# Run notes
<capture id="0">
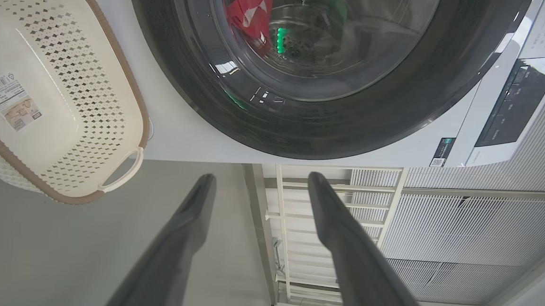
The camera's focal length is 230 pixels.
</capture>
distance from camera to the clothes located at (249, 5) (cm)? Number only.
35.3
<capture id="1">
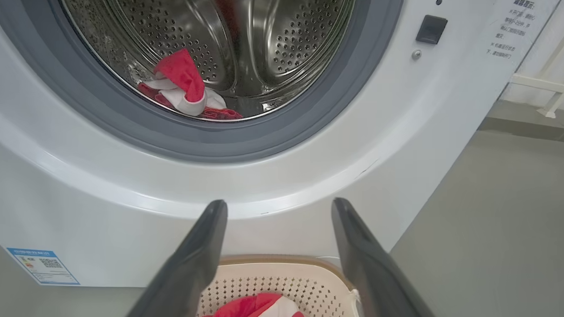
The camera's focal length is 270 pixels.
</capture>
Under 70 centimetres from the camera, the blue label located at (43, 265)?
Yep.
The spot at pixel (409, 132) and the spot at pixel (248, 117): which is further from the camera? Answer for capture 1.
spot at pixel (248, 117)
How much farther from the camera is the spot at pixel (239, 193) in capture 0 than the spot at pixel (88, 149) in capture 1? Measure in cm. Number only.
101.4
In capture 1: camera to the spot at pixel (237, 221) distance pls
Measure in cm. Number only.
33.1
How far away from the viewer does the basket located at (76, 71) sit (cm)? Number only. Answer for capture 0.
36.1
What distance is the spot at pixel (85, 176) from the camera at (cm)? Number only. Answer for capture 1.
27.3
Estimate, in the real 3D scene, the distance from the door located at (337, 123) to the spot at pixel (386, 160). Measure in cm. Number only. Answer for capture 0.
13.9
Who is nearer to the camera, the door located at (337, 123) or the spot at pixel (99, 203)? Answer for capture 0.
door located at (337, 123)
